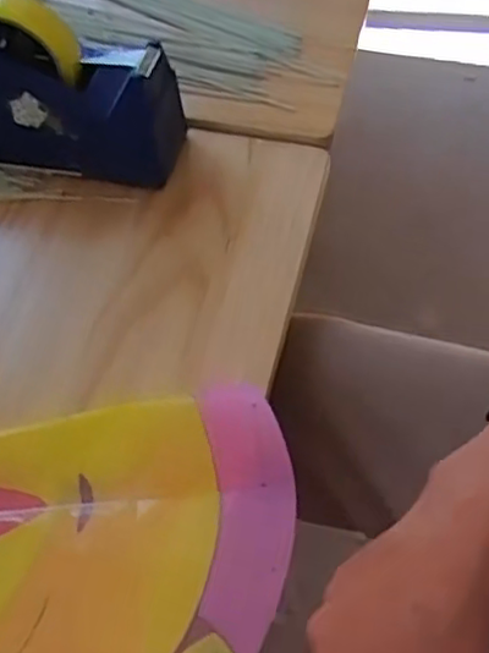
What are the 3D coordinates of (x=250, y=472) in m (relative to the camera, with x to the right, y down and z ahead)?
(0.003, 0.086, 0.464)

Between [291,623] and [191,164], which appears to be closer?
[191,164]

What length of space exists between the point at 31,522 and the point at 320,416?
0.204 meters

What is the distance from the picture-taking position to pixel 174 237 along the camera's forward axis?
56.0cm

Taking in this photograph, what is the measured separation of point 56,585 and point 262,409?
15.0 centimetres

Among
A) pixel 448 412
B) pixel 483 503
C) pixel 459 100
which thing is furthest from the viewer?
pixel 459 100

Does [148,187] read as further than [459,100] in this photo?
No

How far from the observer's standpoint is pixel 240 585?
1.424 ft

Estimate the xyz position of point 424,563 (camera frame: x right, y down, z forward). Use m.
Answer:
(0.074, 0.097, 0.325)

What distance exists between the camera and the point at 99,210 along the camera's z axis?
23.29 inches

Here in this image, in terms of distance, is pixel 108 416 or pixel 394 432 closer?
pixel 108 416

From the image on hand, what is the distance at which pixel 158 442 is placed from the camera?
46.9 centimetres

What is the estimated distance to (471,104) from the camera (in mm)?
1403

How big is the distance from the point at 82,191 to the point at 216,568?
0.998 ft

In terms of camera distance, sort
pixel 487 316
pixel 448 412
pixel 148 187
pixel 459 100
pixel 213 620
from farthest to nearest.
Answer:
pixel 459 100 > pixel 487 316 > pixel 148 187 > pixel 448 412 > pixel 213 620

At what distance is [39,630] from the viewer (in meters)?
0.424

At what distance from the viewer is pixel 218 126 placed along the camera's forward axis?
0.630 m

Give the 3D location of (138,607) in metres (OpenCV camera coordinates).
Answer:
(-0.057, 0.151, 0.428)

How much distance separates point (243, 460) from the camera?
0.465 metres

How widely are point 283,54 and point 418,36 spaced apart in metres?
0.906

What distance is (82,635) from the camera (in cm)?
42.2

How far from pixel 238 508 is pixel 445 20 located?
1.263 metres

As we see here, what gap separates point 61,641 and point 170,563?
6.8 cm
